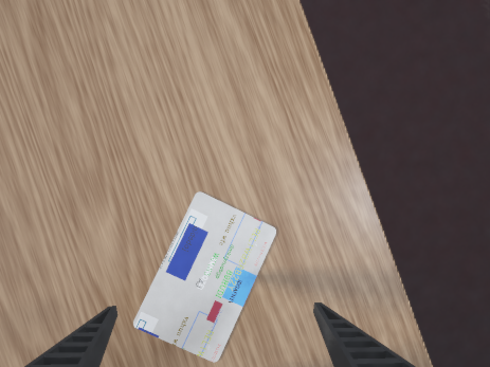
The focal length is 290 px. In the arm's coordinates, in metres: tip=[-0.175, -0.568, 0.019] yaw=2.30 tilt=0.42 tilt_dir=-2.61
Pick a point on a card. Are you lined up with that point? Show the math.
Card: pixel (205, 277)
Spot straight below the gripper: (210, 291)
Offset right in the image ≈ -0.003 m
Offset up in the image ≈ 0.008 m
Image right, in the arm's axes = (cos(yaw), sin(yaw)) = (cos(2.30), sin(2.30)) = (-0.666, 0.746)
Image up, in the arm's axes = (-sin(yaw), cos(yaw)) = (-0.746, -0.666)
Move = offset right · image right + offset up · image up = -0.003 · (-0.666, 0.746) + 0.008 · (-0.746, -0.666) = (-0.004, -0.008) m
Target = tip + move = (-0.175, -0.568) + (-0.004, -0.008) = (-0.179, -0.576) m
Length of the move = √((-0.004)² + (-0.008)²) = 0.009 m
Lined up (within 0.02 m)? 0.009 < 0.02, so yes
